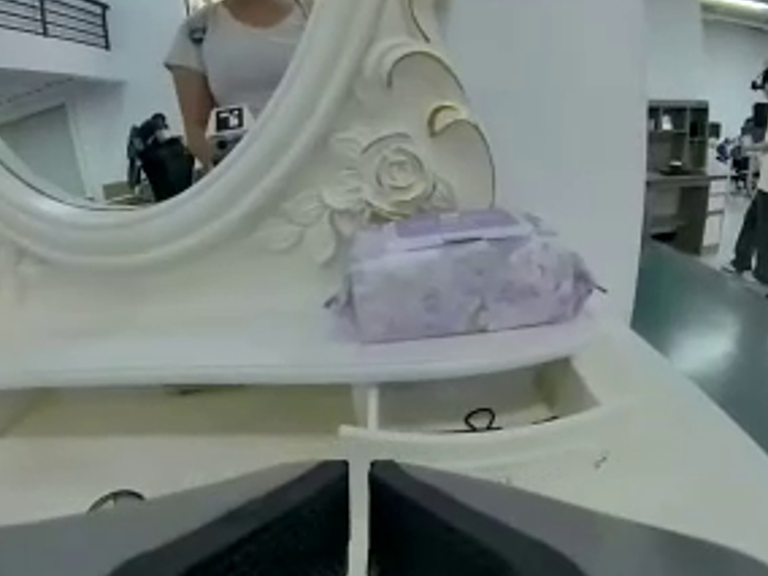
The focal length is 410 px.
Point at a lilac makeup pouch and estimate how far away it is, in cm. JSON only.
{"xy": [471, 269], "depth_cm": 24.9}
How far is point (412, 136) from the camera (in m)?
0.326
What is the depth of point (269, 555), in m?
0.067
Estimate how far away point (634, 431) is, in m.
0.269
